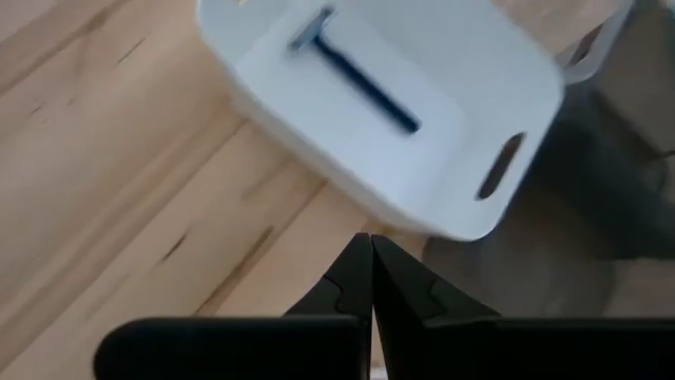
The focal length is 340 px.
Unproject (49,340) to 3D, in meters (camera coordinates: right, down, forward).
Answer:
(-0.166, 0.084, 0.193)

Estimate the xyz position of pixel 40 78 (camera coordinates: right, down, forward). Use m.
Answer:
(-0.186, -0.071, 0.210)

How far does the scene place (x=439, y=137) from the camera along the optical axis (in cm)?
27.7

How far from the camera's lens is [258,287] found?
0.228m

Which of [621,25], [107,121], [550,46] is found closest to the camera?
[107,121]

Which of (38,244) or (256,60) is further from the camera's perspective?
(256,60)

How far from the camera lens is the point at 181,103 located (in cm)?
23.0

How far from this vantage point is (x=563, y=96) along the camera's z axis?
0.226m

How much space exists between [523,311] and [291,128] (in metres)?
0.241

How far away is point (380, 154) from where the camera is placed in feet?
0.856

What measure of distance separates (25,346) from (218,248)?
0.373 feet

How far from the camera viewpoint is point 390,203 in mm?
199

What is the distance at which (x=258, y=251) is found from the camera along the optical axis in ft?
0.758

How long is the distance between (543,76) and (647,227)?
15.3cm

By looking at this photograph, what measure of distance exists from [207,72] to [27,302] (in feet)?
0.576

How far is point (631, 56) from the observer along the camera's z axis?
0.356 m

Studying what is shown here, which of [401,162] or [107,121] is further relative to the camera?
[401,162]

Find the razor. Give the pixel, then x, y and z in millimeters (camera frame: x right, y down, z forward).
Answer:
(353, 70), at (10, -94, 259)
